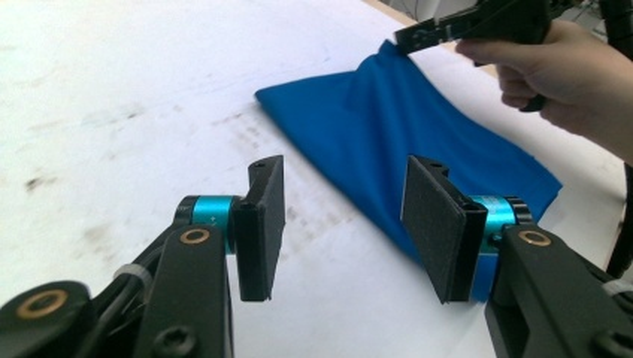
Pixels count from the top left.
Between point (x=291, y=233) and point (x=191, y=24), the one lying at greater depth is point (x=191, y=24).
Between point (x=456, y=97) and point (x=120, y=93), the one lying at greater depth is point (x=456, y=97).
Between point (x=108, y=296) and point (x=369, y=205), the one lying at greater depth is point (x=369, y=205).
